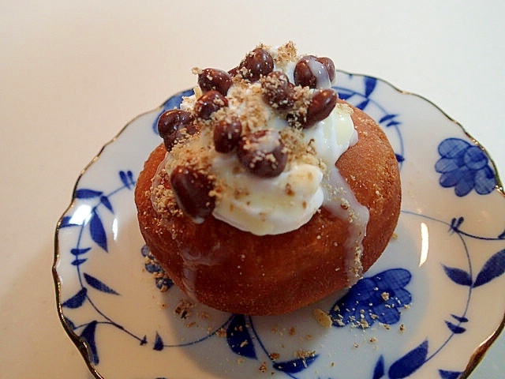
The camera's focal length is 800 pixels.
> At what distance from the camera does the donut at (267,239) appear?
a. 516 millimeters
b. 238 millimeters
b
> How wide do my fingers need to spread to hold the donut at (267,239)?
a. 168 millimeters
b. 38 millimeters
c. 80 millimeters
c
